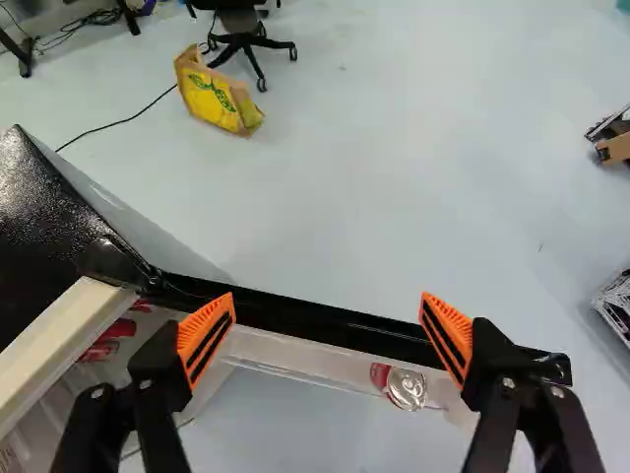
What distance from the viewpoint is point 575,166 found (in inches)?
52.55

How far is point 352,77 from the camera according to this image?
5.224 feet

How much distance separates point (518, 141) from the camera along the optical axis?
139.8cm

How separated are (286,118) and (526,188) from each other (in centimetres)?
143.7

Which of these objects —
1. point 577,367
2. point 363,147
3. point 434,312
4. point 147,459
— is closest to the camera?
point 147,459

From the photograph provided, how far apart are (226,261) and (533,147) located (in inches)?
73.27

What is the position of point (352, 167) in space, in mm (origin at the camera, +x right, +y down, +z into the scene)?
(159, -455, 1317)

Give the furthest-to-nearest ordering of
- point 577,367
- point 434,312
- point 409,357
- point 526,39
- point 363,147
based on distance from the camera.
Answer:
1. point 526,39
2. point 363,147
3. point 577,367
4. point 409,357
5. point 434,312

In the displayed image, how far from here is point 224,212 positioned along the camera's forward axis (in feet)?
3.951

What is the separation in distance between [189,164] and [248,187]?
39.1cm

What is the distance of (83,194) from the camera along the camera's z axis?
31.0 centimetres

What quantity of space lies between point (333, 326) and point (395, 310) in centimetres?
83.7

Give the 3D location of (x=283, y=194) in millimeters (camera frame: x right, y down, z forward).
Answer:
(-216, -283, 1246)

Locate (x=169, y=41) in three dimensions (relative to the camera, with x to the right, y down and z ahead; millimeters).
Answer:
(-1196, -1591, 1752)

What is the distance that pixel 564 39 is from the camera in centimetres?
182.8

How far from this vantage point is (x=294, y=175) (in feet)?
4.238

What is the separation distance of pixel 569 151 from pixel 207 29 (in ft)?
8.890

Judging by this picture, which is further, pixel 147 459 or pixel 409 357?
pixel 409 357

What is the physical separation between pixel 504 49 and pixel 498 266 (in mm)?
1805

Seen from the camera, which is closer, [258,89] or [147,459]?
[147,459]

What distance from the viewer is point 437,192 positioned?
4.128 ft

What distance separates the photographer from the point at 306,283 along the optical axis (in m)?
1.063

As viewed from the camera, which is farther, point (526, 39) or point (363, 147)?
point (526, 39)
